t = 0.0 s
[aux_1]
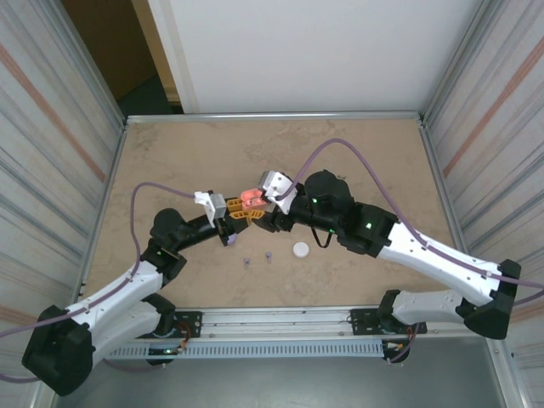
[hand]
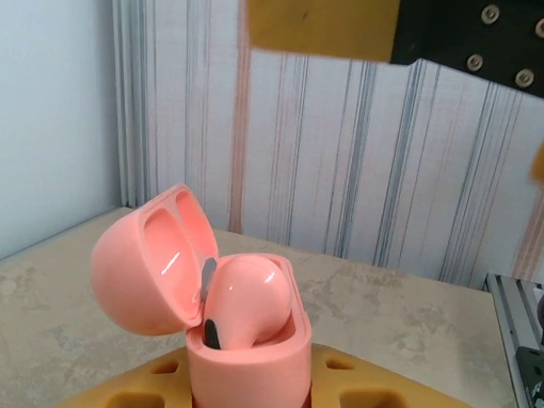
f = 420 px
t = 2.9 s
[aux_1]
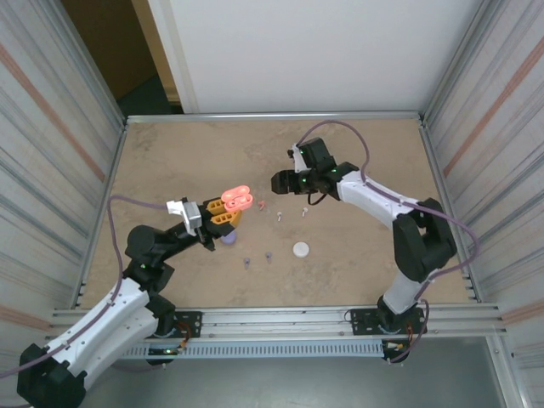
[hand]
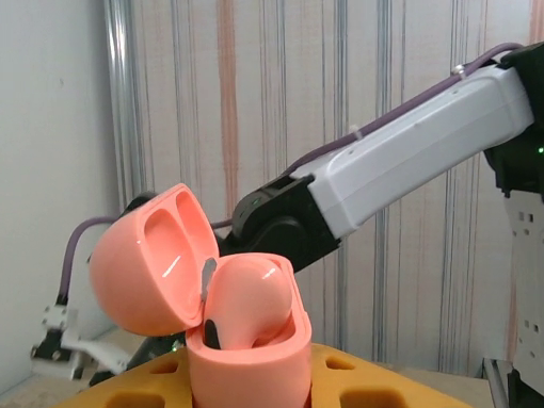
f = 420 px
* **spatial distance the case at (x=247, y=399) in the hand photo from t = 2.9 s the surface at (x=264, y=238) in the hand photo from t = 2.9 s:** 22.6 cm
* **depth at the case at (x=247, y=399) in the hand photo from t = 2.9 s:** 6.4 cm
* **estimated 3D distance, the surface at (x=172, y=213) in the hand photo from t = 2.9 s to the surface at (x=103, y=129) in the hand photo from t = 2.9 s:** 94.8 cm
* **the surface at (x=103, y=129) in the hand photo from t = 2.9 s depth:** 94.4 cm
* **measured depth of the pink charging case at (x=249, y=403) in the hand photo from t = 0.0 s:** 6.4 cm
